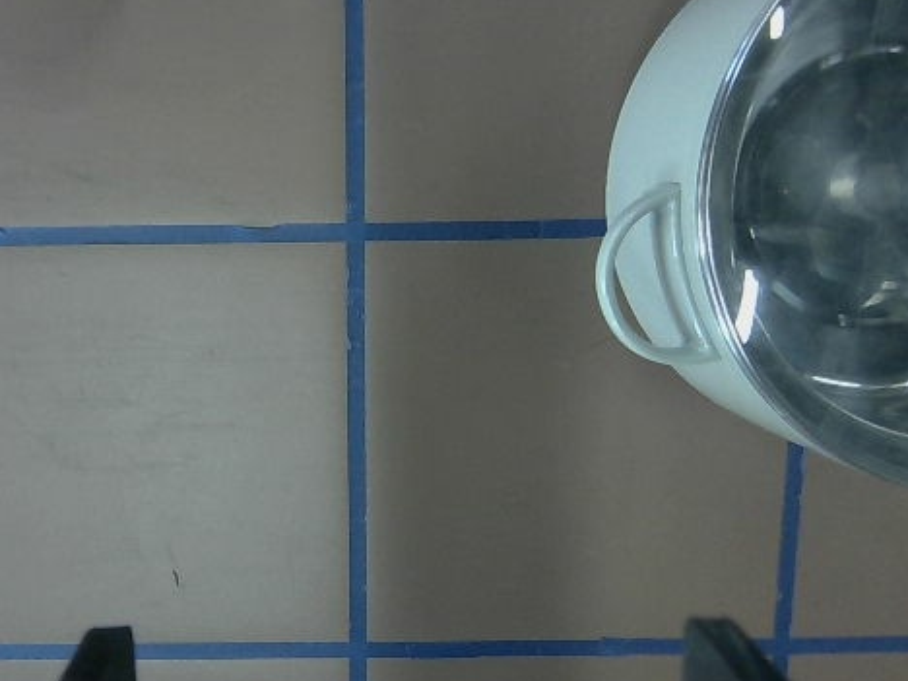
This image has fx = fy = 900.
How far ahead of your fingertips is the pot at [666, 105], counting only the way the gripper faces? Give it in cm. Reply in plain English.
The approach-axis offset between the TCP and the pot at [666, 105] is 22.7 cm.

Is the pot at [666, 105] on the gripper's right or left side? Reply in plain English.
To line up with the pot at [666, 105], the gripper must shift right.

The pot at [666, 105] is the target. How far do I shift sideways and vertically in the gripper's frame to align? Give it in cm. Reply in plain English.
The sideways and vertical offset from the gripper's axis to the pot at [666, 105] is 12.7 cm right and 12.4 cm up.

